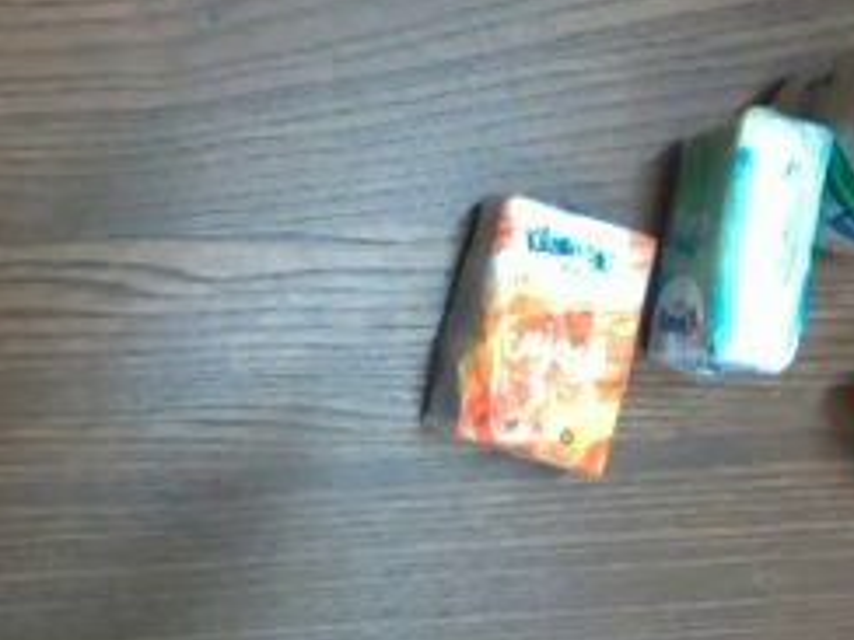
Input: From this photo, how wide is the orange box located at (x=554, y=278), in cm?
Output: 5.5 centimetres
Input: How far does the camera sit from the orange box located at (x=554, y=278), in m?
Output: 0.337 metres
